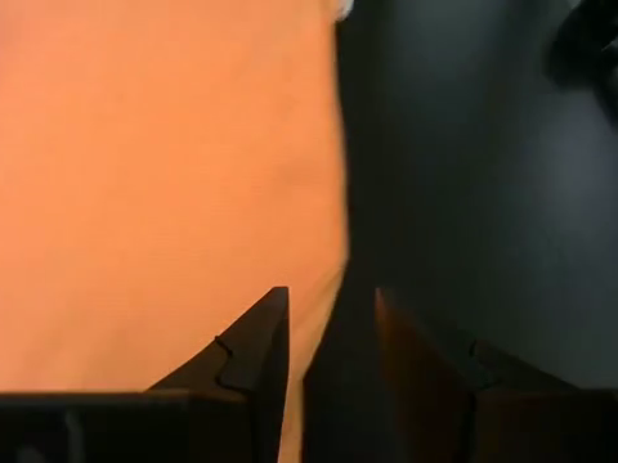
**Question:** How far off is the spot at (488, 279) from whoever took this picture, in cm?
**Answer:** Depth: 19 cm.

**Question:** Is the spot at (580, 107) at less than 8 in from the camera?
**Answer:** no

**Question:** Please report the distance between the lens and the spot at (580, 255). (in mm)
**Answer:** It's roughly 207 mm from the lens.

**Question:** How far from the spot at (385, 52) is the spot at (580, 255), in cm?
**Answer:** Looks like 15 cm.

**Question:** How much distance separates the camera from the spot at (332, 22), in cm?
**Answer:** 24 cm, roughly.

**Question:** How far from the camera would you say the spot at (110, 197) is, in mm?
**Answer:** Roughly 167 mm.

